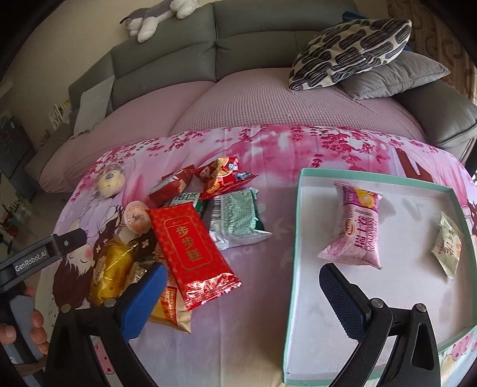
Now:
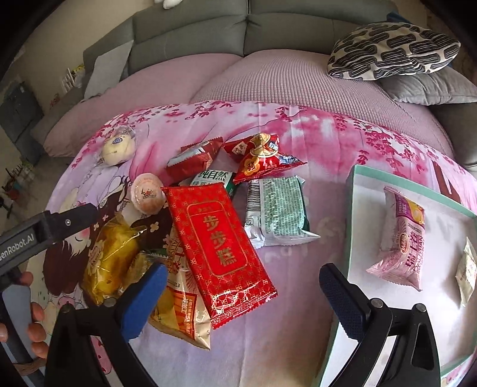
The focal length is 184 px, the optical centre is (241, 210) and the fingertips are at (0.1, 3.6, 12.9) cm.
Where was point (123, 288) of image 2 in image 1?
[123, 290]
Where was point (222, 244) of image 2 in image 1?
[191, 246]
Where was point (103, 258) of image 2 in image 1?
[105, 269]
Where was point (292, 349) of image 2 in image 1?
[259, 330]
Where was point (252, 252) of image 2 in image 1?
[215, 251]
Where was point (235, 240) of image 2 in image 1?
[201, 243]
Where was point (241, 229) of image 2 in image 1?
[206, 234]
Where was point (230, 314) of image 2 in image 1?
[200, 299]
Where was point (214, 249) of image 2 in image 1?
[185, 250]
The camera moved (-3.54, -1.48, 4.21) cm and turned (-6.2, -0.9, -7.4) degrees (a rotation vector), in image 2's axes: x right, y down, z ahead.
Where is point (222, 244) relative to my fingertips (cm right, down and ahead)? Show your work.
Same point in image 1: (191, 246)
Lens distortion: too large to triangulate
Estimated depth ≈ 13.3 cm
Right of the camera = (x - centre x) × depth / focal length = (222 - 241) × 13.3 / 184 = -1.4 cm
Down from the camera = (y - centre y) × depth / focal length = (244 - 210) × 13.3 / 184 = 2.5 cm
Offset = (right, down, depth) - fingertips = (-1.4, 2.5, 13.3) - (0.1, 3.6, 12.9) = (-1.5, -1.1, 0.4) cm
Would the fingertips close on that exact spot? maybe
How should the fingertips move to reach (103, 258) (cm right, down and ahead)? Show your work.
Same point in image 1: (105, 269)
Lens distortion: noticeable, but triangulation still works here
Corrected for the turn = (105, 269) rotated by (6.2, 0.9, 7.4) degrees = (107, 230)
Parallax in y = 230 - 258 = -28 px
Pixels from centre = 230 - 210 = 20 px
Depth = (focal length × move down - pixels from centre × move ahead) / parallax = (184 × (-1.48) - 20 × 4.21) / (-28) = (-272.32 - 84.2) / (-28) = -356.52 / (-28) = 12.7 cm
Right of the camera ≈ -12.6 cm
Down from the camera ≈ 4.4 cm
Offset = (right, down, depth) - fingertips = (-12.6, 4.4, 12.7) - (0.1, 3.6, 12.9) = (-12.7, 0.8, -0.2) cm
Would the fingertips close on that exact spot? no
